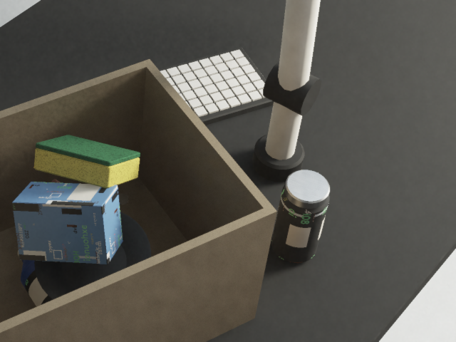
<question>Please report the distance between the lens and the box at (x=68, y=222). Roughly is fine.</question>
<answer>Approx. 1.4 meters</answer>
<question>hey which is further back, the jar at (x=301, y=216) or the point at (x=248, y=83)</question>
<answer>The point at (x=248, y=83)</answer>
<question>Say the depth of the sponge at (x=87, y=161). Roughly is fine.</question>
<answer>Approx. 1.4 meters</answer>
